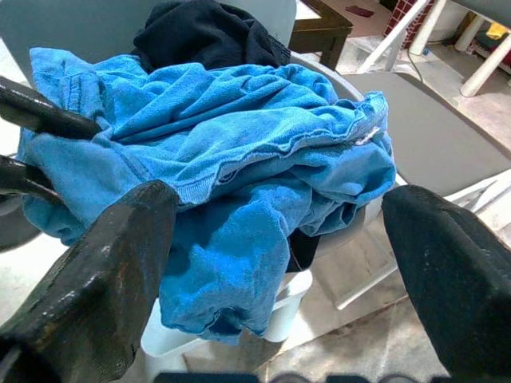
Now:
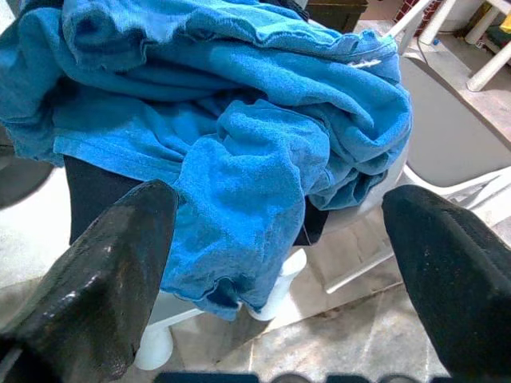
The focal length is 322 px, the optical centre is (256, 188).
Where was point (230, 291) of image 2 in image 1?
[232, 319]
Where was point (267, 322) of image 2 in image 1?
[280, 343]
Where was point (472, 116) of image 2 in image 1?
[464, 124]
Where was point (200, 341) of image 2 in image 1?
[214, 366]
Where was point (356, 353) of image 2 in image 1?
[373, 369]
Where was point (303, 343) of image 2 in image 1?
[317, 362]
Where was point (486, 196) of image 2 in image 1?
[486, 201]
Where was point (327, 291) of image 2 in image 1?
[338, 307]
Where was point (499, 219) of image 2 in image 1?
[506, 221]
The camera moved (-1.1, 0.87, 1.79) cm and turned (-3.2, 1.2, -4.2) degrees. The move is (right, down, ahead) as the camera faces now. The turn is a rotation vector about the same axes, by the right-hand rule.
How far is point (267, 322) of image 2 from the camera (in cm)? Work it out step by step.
Match in image 1: (280, 343)
Lens distortion: small
With the camera's turn undone = (280, 343) rotated by (3.2, -1.2, 4.2) degrees = (262, 322)
Shift in x = 262 - 267 = -5 px, too small to triangulate
Depth by eye ~ 76.1 cm
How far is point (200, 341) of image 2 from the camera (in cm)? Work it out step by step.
Match in image 1: (214, 366)
Lens distortion: small
With the camera's turn undone = (214, 366) rotated by (3.2, -1.2, 4.2) degrees = (196, 340)
Shift in x = 196 - 200 = -4 px, too small to triangulate
Depth by eye ~ 70.8 cm
